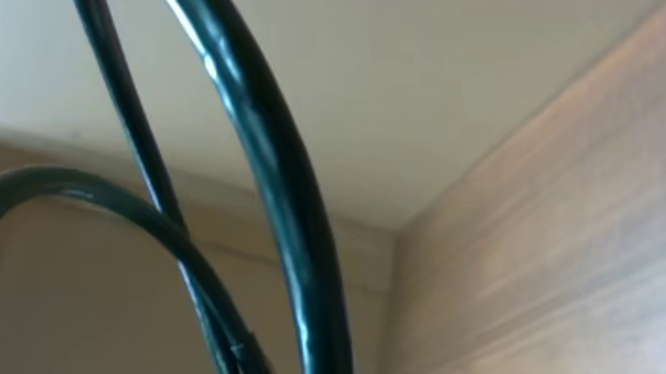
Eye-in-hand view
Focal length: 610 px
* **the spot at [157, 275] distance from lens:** 0.955 metres
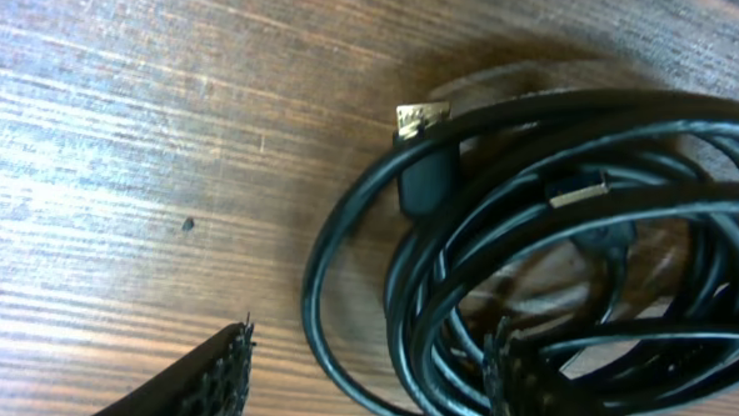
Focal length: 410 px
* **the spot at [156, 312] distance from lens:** 0.122 metres
